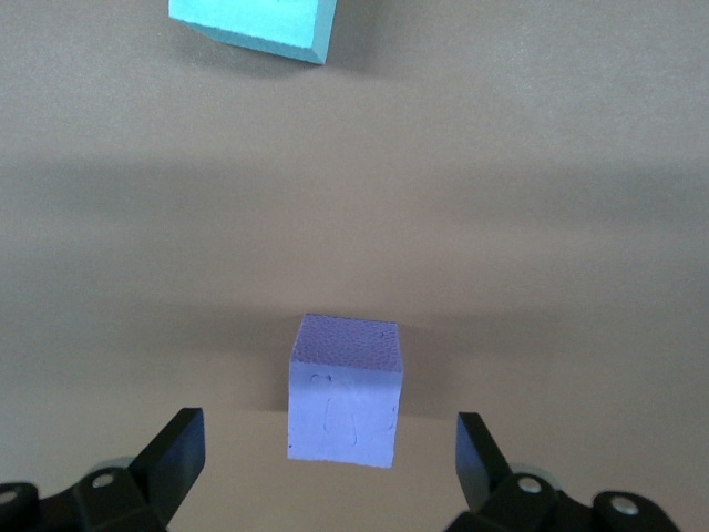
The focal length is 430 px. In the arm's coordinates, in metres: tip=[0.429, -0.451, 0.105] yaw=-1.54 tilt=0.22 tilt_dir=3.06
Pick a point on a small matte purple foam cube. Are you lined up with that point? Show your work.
Small matte purple foam cube: at (346, 360)
Spot straight below the gripper: (341, 348)
Error right in the image ≈ 0.003 m
Error up in the image ≈ -0.004 m
Image right, in the arm's axes = (cos(yaw), sin(yaw)) = (cos(-1.54), sin(-1.54)) = (0.031, -1.000)
Image up, in the arm's axes = (-sin(yaw), cos(yaw)) = (1.000, 0.031)
Move = error right · image right + error up · image up = 0.003 · (0.031, -1.000) + (-0.004) · (1.000, 0.031) = (-0.004, -0.003) m
Goal = tip + move = (0.429, -0.451) + (-0.004, -0.003) = (0.425, -0.454) m
Distance to move = √((-0.004)² + (-0.003)²) = 0.005 m
Lined up (within 0.02 m)? 0.005 < 0.02, so yes
